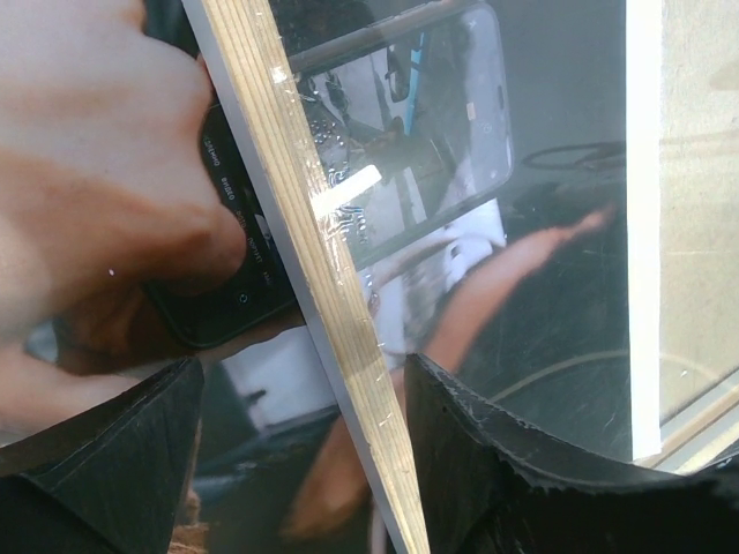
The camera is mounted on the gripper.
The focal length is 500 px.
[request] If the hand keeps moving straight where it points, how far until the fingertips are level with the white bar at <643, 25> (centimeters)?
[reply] Roughly 12.0 centimeters
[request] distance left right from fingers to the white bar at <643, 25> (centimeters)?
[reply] Right: 13.0 centimeters
